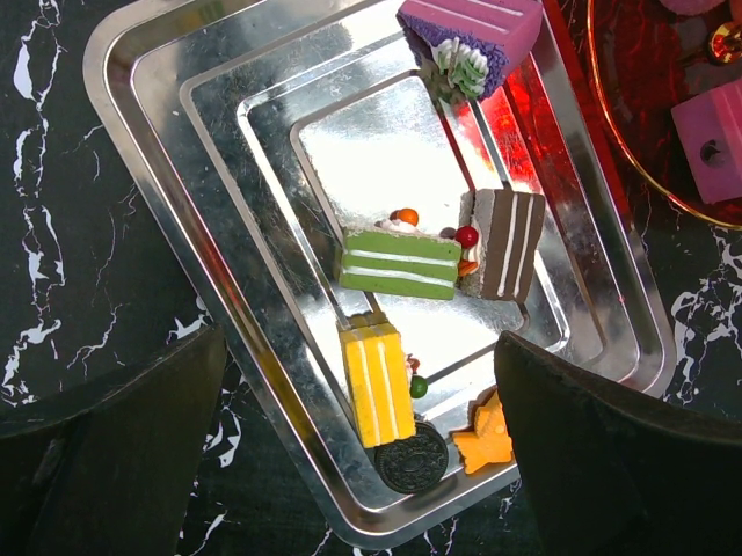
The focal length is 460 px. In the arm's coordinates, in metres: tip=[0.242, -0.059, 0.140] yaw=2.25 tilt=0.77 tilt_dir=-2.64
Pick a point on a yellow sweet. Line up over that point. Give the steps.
Yellow sweet: pixel (375, 358)
Going straight down, the gripper lands at: (325, 288)
Error right in the picture ~ 0.025 m
Error up in the picture ~ -0.036 m
Picture right, in the arm's axes = (cos(yaw), sin(yaw)) = (cos(2.25), sin(2.25)) = (-0.628, 0.778)
Picture up, in the arm's axes = (-sin(yaw), cos(yaw)) = (-0.778, -0.628)
Move = error right * picture right + error up * picture up = 0.025 * (-0.628, 0.778) + (-0.036) * (-0.778, -0.628) = (0.012, 0.042) m
New position = tip + move = (0.242, -0.059) + (0.012, 0.042) = (0.254, -0.017) m
Distance to move = sqrt(0.012**2 + 0.042**2) = 0.044 m
Lined up to begin with (within 0.02 m)? 0.044 >= 0.02, so no
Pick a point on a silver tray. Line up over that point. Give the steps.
Silver tray: pixel (271, 124)
Going straight down, the gripper lands at: (325, 288)
Error right in the picture ~ -0.030 m
Error up in the picture ~ 0.094 m
Picture right, in the arm's axes = (cos(yaw), sin(yaw)) = (cos(2.25), sin(2.25)) = (-0.628, 0.778)
Picture up, in the arm's axes = (-sin(yaw), cos(yaw)) = (-0.778, -0.628)
Move = error right * picture right + error up * picture up = -0.030 * (-0.628, 0.778) + 0.094 * (-0.778, -0.628) = (-0.054, -0.082) m
New position = tip + move = (0.242, -0.059) + (-0.054, -0.082) = (0.188, -0.141) m
Distance to move = sqrt((-0.054)**2 + (-0.082)**2) = 0.098 m
Lined up to begin with (within 0.02 m)? 0.098 >= 0.02, so no
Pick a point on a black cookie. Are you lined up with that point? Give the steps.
Black cookie: pixel (410, 463)
Going straight down, the gripper lands at: (325, 288)
Error right in the picture ~ 0.051 m
Error up in the picture ~ -0.109 m
Picture right, in the arm's axes = (cos(yaw), sin(yaw)) = (cos(2.25), sin(2.25)) = (-0.628, 0.778)
Picture up, in the arm's axes = (-sin(yaw), cos(yaw)) = (-0.778, -0.628)
Move = error right * picture right + error up * picture up = 0.051 * (-0.628, 0.778) + (-0.109) * (-0.778, -0.628) = (0.053, 0.108) m
New position = tip + move = (0.242, -0.059) + (0.053, 0.108) = (0.295, 0.049) m
Distance to move = sqrt(0.053**2 + 0.108**2) = 0.120 m
Lined up (within 0.02 m)? 0.120 >= 0.02, so no
